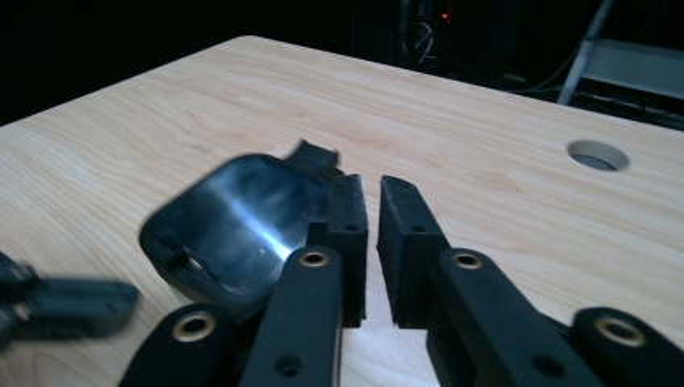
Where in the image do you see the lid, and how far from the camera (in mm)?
[233,224], 148 mm

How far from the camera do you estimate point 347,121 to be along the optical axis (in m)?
0.374

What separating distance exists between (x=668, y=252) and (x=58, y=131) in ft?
1.829

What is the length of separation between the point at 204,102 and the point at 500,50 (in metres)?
1.342

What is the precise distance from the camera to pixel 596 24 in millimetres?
1207

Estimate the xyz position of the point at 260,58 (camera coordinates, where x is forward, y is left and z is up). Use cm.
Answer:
(51.1, 11.8, 19.6)

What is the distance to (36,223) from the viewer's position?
10.80 inches

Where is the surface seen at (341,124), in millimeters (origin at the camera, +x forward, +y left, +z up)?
(369, 0, 72)

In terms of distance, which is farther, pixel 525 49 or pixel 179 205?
pixel 525 49

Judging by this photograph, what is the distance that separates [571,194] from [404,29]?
4.571ft

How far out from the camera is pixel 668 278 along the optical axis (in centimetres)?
22.0

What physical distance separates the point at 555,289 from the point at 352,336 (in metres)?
0.130

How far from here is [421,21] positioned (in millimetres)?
1586

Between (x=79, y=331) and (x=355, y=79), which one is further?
(x=355, y=79)

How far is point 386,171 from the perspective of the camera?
30.8 centimetres

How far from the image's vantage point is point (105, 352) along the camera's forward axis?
19.5 centimetres

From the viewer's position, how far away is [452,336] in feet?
0.213

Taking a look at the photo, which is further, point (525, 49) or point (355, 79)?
point (525, 49)
